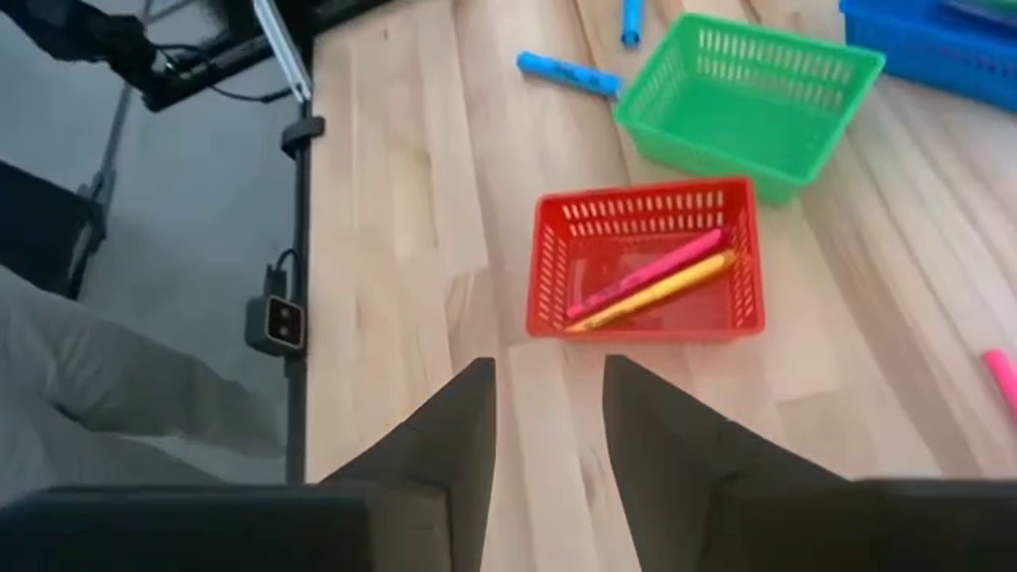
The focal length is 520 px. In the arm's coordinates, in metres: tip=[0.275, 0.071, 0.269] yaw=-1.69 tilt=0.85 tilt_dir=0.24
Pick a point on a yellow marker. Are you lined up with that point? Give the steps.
Yellow marker: pixel (666, 288)
Going straight down, the gripper lands at: (670, 473)
Gap right in the image ≈ 0.014 m
Gap up in the image ≈ 0.128 m
Image right, in the arm's axes = (cos(yaw), sin(yaw)) = (cos(-1.69), sin(-1.69)) = (-0.119, -0.993)
Image up, in the arm's axes = (-sin(yaw), cos(yaw)) = (0.993, -0.119)
Move = gap right × image right + gap up × image up = 0.014 × (-0.119, -0.993) + 0.128 × (0.993, -0.119) = (0.125, -0.029) m
Target = tip + move = (0.275, 0.071) + (0.125, -0.029) = (0.400, 0.042) m
Distance to move = √(0.125² + (-0.029)²) = 0.128 m
Lined up (within 0.02 m)? 0.128 ≥ 0.02, so no
